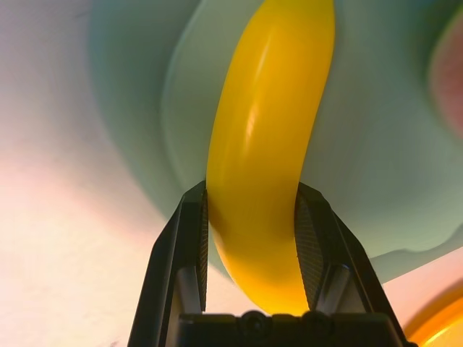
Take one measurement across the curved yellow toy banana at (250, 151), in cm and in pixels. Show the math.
Actual span ≈ 3.8 cm
Edge pixels: (210, 148), (304, 157)
Apparent span = √((304 - 210)² + (157 - 148)²) = 94 px
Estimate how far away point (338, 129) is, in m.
0.13
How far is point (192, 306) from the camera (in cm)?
8.6
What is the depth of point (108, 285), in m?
0.16
